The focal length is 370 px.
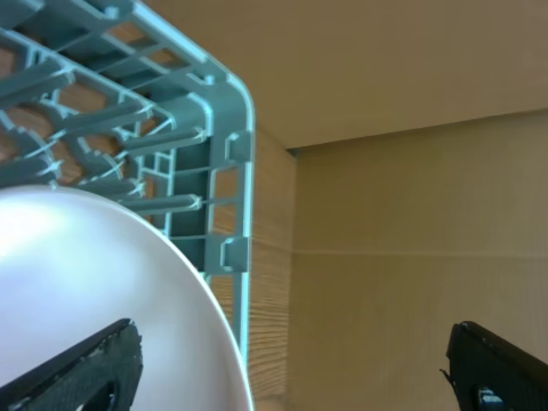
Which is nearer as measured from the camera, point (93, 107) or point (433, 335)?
point (93, 107)

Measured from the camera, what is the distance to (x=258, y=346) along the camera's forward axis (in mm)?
498

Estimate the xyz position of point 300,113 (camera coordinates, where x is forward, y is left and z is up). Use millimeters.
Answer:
(496, -37, 123)

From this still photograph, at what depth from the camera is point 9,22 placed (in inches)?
9.15

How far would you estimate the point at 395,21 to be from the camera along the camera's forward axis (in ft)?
1.081

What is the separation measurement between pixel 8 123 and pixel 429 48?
0.365 m

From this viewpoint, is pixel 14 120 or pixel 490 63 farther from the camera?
pixel 490 63

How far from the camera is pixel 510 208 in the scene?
0.457 m

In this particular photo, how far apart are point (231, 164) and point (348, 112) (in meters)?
0.208

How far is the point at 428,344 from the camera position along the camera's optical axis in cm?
47.1

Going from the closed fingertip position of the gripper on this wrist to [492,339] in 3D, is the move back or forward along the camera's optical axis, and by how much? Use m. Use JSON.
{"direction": "back", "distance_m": 0.019}

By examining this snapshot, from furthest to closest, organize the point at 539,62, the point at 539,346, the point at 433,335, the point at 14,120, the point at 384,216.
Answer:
the point at 384,216 → the point at 433,335 → the point at 539,346 → the point at 539,62 → the point at 14,120

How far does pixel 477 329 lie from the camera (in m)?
0.082

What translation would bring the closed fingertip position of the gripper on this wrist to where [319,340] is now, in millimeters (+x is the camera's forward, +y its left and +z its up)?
(449, -62, -165)

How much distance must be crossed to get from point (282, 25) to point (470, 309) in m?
0.402

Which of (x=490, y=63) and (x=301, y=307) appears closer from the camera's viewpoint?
(x=490, y=63)

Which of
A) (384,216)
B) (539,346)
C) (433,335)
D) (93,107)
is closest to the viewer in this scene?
(93,107)

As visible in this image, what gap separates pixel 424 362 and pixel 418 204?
8.27 inches

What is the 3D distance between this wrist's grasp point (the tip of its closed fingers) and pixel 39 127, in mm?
271

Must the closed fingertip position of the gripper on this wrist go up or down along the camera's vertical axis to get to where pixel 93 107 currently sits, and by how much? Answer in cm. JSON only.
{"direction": "up", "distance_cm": 11.7}

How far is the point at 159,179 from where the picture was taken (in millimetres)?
363

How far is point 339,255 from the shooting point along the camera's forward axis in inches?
21.98

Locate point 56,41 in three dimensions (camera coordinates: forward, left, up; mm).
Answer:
(261, 149, 113)

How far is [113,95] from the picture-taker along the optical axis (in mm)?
333

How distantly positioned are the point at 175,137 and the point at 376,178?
0.335 meters

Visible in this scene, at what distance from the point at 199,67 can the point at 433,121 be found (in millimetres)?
322

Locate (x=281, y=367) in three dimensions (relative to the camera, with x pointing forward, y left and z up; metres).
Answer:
(0.544, -0.012, -0.237)
